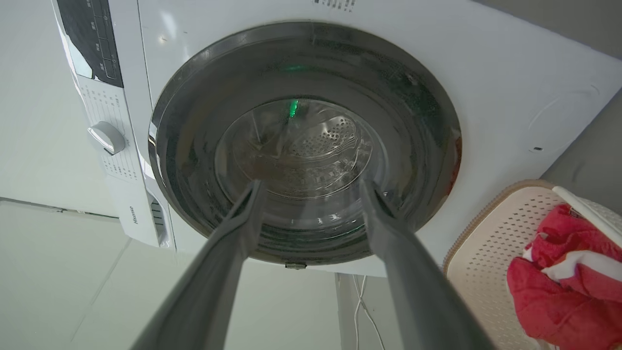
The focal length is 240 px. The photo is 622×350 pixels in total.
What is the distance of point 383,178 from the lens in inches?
15.96
